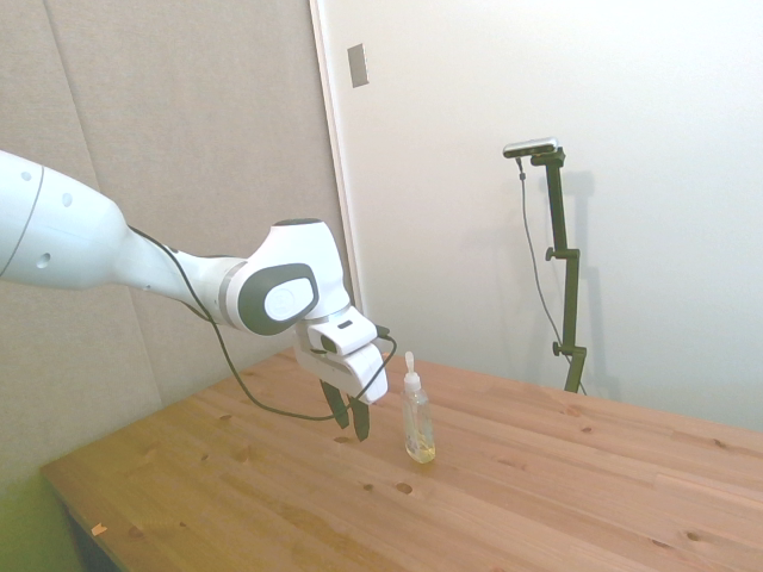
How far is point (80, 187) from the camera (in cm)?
43.2
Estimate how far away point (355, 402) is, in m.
0.686
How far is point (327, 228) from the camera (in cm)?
64.4
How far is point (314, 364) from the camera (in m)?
0.736
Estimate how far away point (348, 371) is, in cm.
65.5
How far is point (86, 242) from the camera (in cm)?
42.4
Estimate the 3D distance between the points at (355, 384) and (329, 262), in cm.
17.0
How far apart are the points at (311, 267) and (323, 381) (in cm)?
22.4
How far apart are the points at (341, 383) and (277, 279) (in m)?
0.200
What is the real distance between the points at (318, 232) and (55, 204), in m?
0.293
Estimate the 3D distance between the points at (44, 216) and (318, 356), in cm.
40.6
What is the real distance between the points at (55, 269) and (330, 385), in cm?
42.6
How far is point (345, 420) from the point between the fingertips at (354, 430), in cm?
2.8
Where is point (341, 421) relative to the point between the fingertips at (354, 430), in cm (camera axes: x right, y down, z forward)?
-2.2, -1.1, 1.6
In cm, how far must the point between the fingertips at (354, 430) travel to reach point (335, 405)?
5.0
